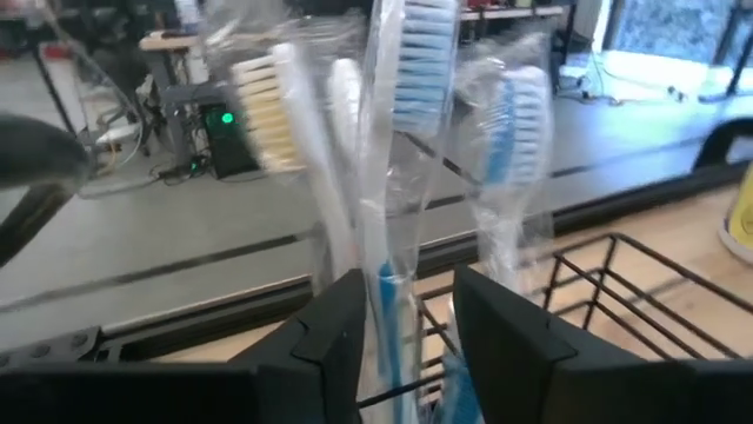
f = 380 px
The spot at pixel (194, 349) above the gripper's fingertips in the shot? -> No.
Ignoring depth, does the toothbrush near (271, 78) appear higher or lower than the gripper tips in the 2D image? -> In the 2D image, the toothbrush near (271, 78) appears higher than the gripper tips.
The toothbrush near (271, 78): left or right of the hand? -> My answer: left.
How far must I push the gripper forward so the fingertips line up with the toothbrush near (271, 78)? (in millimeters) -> About 25 mm.
